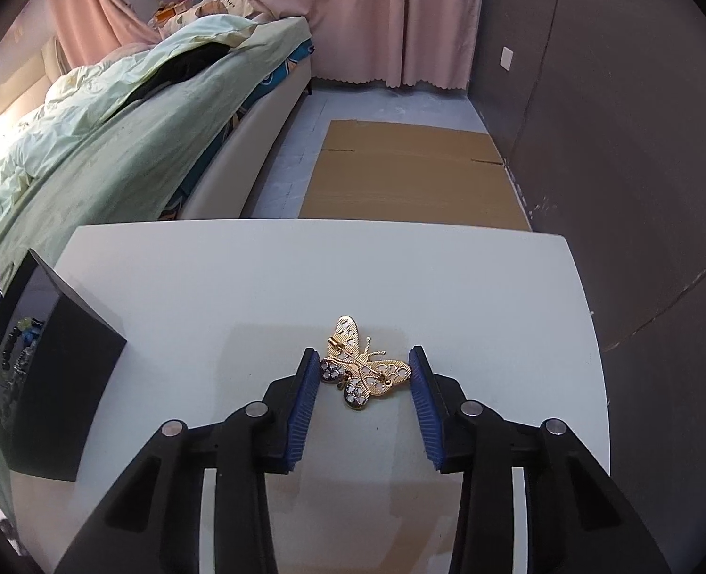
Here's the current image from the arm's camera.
delta depth point (384, 33) vs point (465, 435)? Answer: approximately 87.1cm
Tell me how far into the scene point (554, 424) sits, measured from the camera. Answer: approximately 6.4cm
which is deeper point (463, 269) or point (349, 381) Answer: point (463, 269)
distance camera point (219, 387) Answer: approximately 12.5cm
i need the depth for point (334, 239) Answer: approximately 16.7cm
